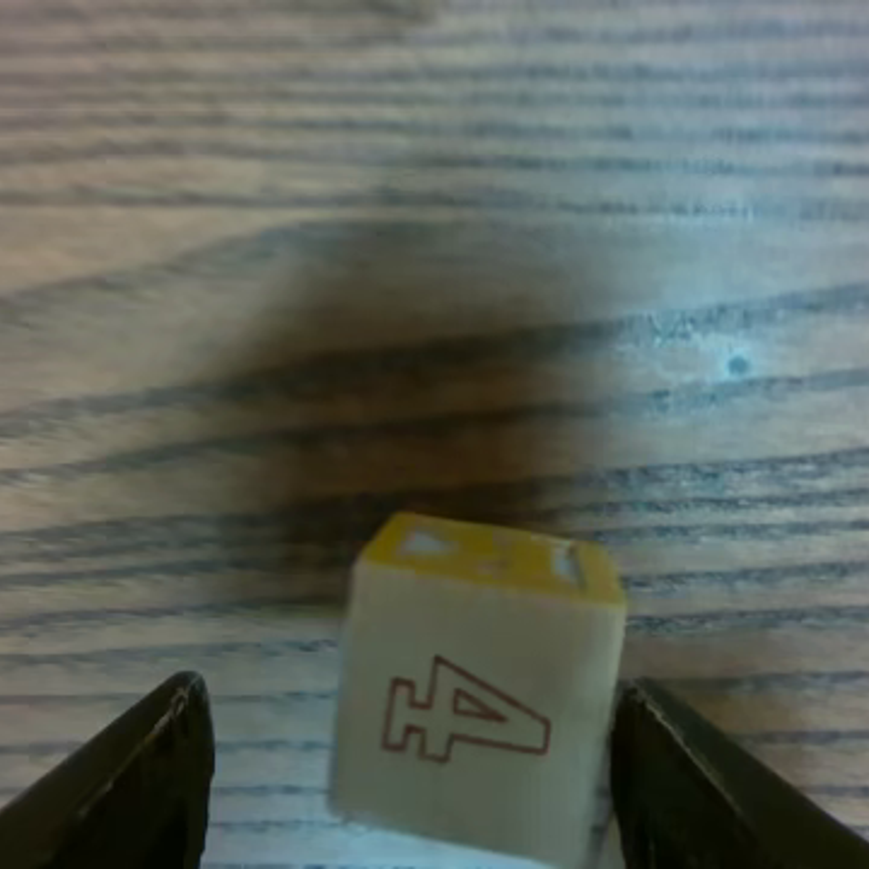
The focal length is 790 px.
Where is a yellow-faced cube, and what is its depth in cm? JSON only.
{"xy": [488, 604], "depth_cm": 8.6}
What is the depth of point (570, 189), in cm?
10.8
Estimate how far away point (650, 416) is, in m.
0.110
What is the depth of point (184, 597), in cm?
12.1
